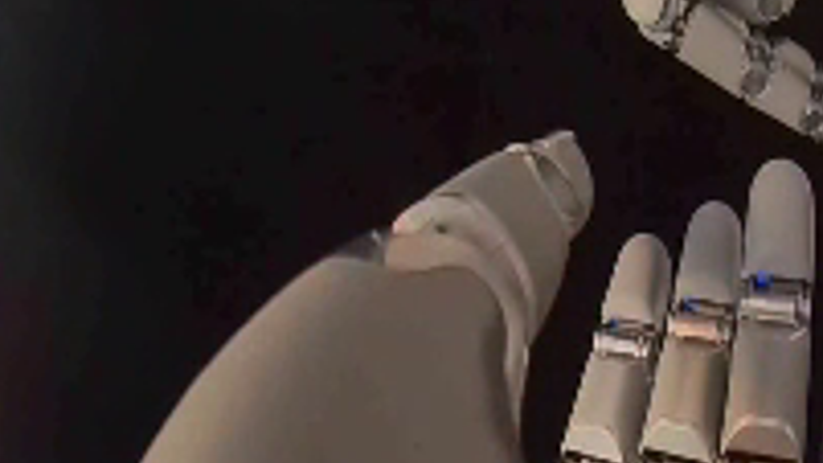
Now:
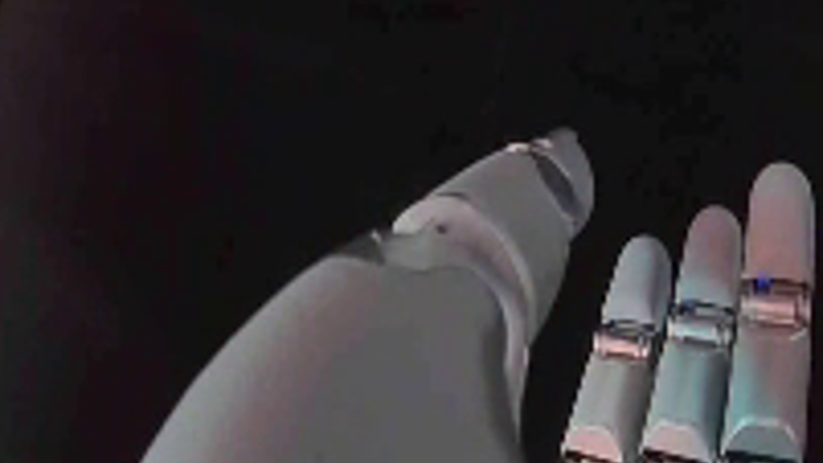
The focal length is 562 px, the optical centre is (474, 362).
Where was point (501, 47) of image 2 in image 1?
[497, 1]
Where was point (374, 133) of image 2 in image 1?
[371, 82]
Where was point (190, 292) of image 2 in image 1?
[187, 237]
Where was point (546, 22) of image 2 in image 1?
out of view
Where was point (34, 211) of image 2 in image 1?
[33, 159]
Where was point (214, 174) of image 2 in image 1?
[213, 121]
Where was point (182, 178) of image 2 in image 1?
[181, 125]
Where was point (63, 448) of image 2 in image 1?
[60, 392]
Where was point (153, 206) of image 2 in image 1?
[152, 153]
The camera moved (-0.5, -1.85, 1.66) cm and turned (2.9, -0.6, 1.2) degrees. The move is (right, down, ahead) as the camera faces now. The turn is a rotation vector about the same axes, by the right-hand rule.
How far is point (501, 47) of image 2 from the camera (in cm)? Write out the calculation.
In image 1: (497, 1)
Lens distortion: too large to triangulate
Estimated depth ≈ 68.8 cm
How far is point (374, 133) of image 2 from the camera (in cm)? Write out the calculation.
In image 1: (371, 82)
Lens distortion: too large to triangulate
Estimated depth ≈ 71.0 cm
